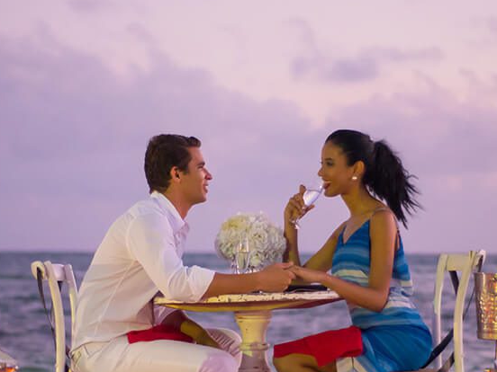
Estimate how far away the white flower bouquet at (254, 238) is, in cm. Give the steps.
Opposite edges: (214, 242), (286, 242)
Real size ≈ 33.5 cm
Apparent size = 286 - 214 = 72 px
Focal length ≈ 1030 px
Depth = focal length * real size / apparent size = 1030 * 33.5 / 72 = 479.2 cm
